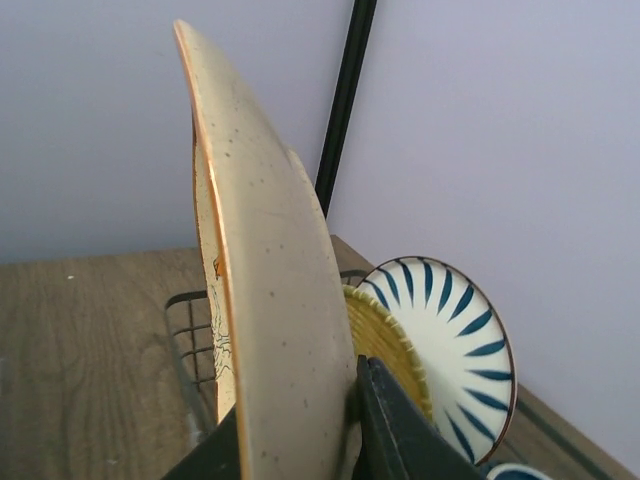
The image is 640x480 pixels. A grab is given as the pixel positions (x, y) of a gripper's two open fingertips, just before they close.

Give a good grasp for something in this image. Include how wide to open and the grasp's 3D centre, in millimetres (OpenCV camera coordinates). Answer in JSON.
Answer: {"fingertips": [[172, 396], [198, 385]], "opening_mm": 28, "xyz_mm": [-137, 156, 402]}

